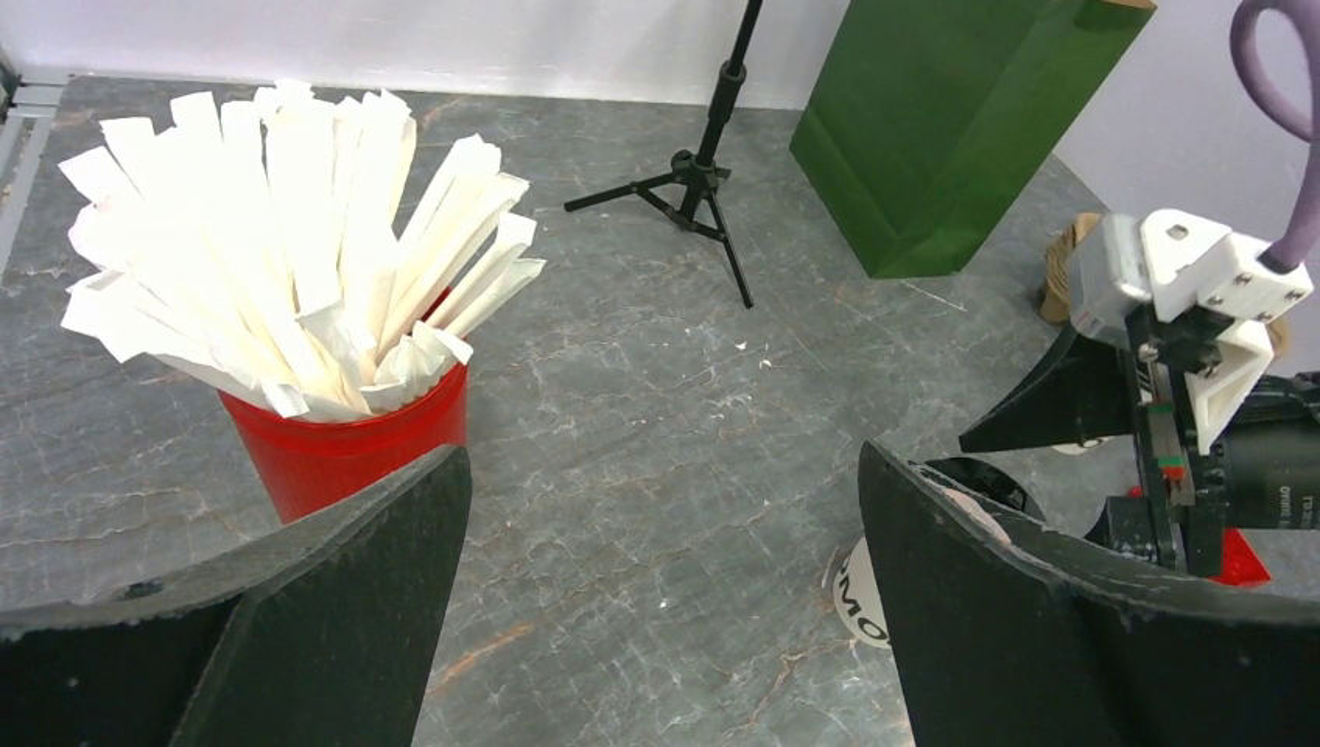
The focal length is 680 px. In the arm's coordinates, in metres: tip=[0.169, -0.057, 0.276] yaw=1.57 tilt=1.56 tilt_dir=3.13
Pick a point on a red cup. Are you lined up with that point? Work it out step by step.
Red cup: at (318, 459)
Spot straight below the gripper: (548, 725)
Error right in the picture ≈ -0.116 m
Error up in the picture ≈ 0.072 m
Picture right, in the arm's axes = (cos(yaw), sin(yaw)) = (cos(1.57), sin(1.57)) = (0.001, 1.000)
Picture up, in the arm's axes = (-sin(yaw), cos(yaw)) = (-1.000, 0.001)
Move = error right * picture right + error up * picture up = -0.116 * (0.001, 1.000) + 0.072 * (-1.000, 0.001) = (-0.072, -0.116) m
New position = tip + move = (0.169, -0.057) + (-0.072, -0.116) = (0.097, -0.173) m
Distance to move = sqrt((-0.072)^2 + (-0.116)^2) = 0.137 m
Lined up (within 0.02 m)? 0.137 >= 0.02, so no
